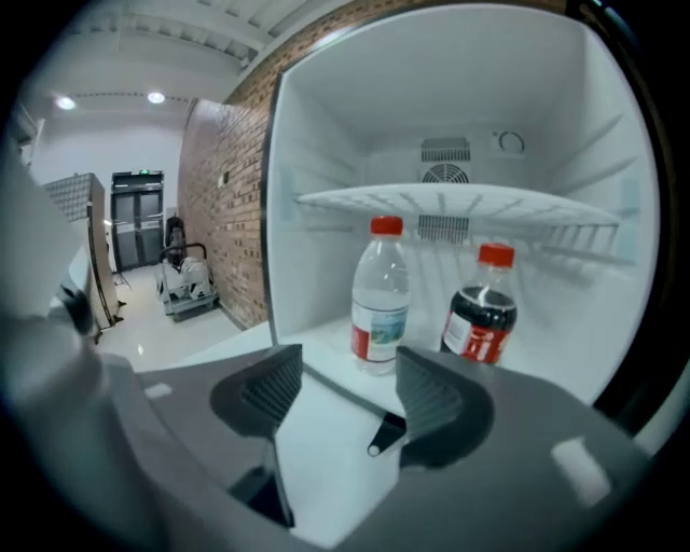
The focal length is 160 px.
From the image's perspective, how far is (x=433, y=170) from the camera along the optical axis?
242mm

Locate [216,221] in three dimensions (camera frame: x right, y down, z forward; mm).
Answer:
(-1332, -501, 1362)

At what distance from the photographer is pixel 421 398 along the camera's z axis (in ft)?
0.22

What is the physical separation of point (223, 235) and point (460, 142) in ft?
5.64

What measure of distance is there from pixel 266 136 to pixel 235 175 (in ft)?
4.08

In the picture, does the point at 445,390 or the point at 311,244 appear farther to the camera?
the point at 311,244

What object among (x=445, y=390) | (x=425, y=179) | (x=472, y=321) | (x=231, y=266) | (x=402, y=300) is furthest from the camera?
(x=231, y=266)

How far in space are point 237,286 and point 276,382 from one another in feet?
4.97

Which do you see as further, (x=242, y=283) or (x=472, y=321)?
(x=242, y=283)

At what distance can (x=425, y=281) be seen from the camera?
295mm

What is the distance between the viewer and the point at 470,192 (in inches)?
4.11

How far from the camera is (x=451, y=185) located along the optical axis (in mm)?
108

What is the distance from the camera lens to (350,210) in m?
0.30

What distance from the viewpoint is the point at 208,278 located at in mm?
1667

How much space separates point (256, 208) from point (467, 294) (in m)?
1.09

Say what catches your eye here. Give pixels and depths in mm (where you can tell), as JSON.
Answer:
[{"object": "clear water bottle", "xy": [381, 300]}, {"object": "dark cola bottle", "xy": [481, 306], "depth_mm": 105}]

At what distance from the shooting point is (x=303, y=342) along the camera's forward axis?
0.760 feet

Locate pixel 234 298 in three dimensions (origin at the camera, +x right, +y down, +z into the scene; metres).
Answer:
(-1.081, 0.264, 1.375)
